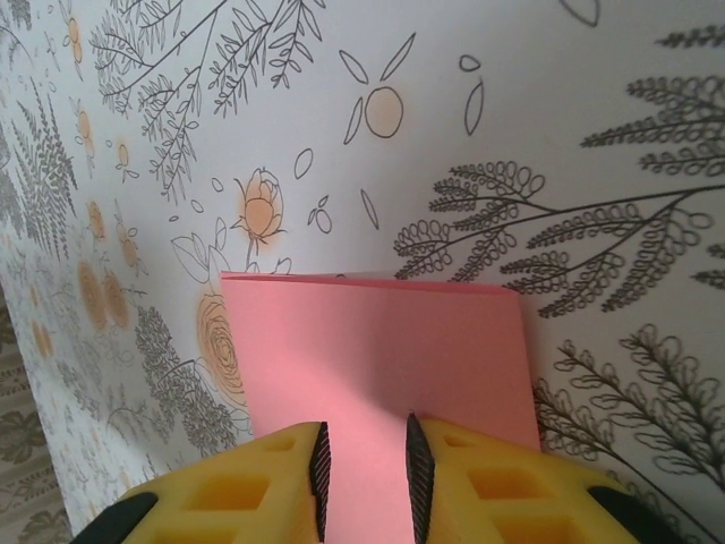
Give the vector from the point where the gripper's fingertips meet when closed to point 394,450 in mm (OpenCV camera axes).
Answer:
(5, 5, 6)

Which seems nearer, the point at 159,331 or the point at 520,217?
the point at 520,217

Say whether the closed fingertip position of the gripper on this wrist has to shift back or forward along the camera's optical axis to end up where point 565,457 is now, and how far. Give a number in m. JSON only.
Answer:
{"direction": "back", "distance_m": 0.021}

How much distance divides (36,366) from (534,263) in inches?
21.01

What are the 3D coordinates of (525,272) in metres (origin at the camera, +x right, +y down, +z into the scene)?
(0.025, 0.000, 0.070)

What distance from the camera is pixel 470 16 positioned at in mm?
67

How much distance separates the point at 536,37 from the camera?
0.061 metres

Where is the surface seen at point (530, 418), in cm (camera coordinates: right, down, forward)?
(2.8, 2.5, 7.4)

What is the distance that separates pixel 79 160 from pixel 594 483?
23.8 cm

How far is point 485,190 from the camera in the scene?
0.235 ft

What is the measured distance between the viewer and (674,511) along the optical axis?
6.3cm

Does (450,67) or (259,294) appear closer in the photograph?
(450,67)

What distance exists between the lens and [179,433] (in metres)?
0.197

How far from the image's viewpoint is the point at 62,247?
10.48 inches

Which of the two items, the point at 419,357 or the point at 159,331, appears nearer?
the point at 419,357

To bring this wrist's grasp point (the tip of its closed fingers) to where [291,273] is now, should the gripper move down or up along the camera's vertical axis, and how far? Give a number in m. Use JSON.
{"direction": "up", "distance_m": 0.035}

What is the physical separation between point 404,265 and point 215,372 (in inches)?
3.91

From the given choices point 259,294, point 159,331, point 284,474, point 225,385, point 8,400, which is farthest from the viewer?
point 8,400

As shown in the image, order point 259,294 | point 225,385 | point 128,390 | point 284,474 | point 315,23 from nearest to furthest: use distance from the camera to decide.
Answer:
point 284,474, point 315,23, point 259,294, point 225,385, point 128,390

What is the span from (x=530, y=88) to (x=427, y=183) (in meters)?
0.023

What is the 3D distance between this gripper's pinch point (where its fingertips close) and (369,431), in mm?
10

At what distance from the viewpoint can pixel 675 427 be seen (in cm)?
6.0

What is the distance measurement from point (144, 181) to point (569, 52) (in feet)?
0.493

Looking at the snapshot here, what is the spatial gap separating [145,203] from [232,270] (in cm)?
6.0

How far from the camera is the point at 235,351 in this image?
14.3 centimetres

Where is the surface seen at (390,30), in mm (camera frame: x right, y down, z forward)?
(4, -42, 77)

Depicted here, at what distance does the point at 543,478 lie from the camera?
0.216 ft
